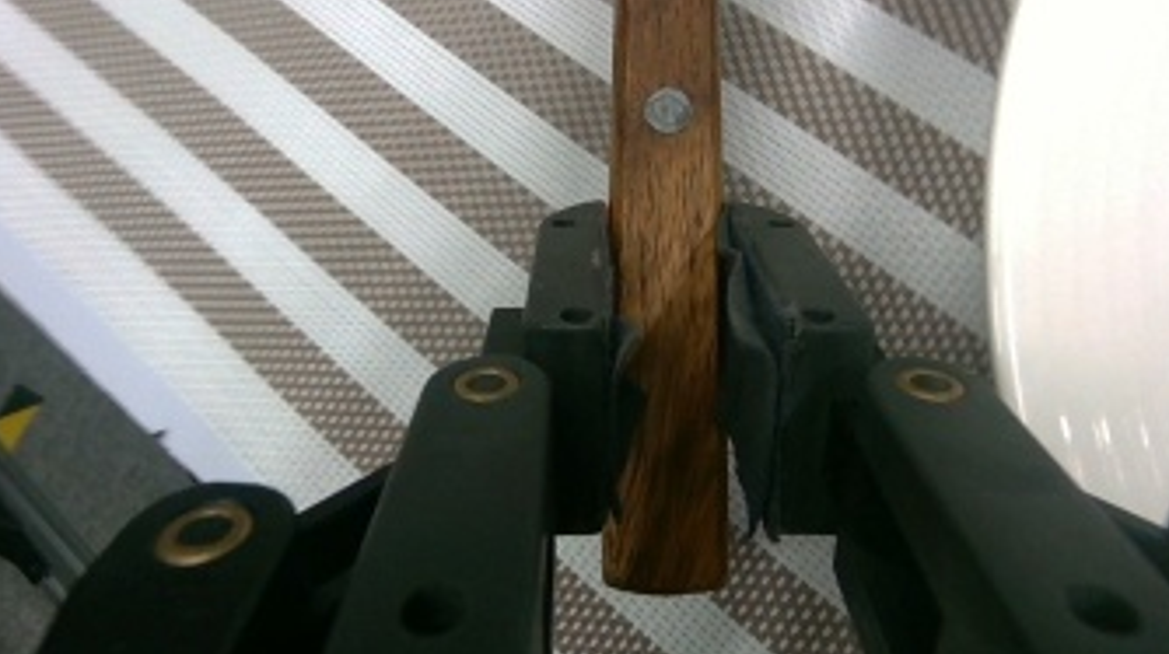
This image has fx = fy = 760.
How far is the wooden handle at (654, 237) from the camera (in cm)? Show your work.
Real span ≈ 1.3 cm
Opposite edges: (614, 237), (715, 237)
Span in pixels = 715 − 614 = 101 px
Distance from the camera = focal length × real span / span in pixels = 760 × 1.3 / 101 = 9.8 cm
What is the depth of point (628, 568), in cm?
9.4
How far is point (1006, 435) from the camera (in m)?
0.068
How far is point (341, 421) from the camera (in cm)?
13.6
